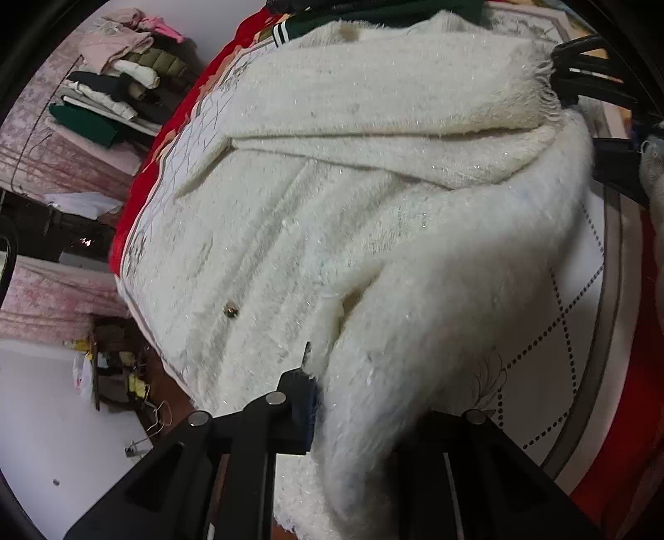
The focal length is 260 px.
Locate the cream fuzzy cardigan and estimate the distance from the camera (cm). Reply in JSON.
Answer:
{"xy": [332, 216], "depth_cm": 18.4}

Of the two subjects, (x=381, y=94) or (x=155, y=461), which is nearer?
(x=155, y=461)

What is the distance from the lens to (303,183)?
21.0 cm

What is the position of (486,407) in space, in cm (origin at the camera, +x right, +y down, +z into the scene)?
(8.0, 6.6, 10.3)

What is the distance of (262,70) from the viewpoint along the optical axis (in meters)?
0.30

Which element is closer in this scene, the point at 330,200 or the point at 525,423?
the point at 525,423

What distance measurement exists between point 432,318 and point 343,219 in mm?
113

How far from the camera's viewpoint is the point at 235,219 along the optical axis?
0.24 m

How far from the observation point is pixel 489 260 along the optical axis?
9.1 cm

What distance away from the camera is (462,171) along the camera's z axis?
0.463 ft

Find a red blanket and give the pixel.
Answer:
[639, 436]

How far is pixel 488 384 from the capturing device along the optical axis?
0.10 m

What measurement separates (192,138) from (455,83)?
505mm

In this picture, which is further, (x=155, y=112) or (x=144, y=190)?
(x=155, y=112)

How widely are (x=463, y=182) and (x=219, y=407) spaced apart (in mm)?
265

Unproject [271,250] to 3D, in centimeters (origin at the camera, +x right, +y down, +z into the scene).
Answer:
(-5.1, -2.7, 20.5)

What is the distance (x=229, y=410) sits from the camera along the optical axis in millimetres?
185

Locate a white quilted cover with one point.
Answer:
(573, 332)

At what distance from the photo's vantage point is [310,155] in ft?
0.71

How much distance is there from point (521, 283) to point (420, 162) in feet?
0.37
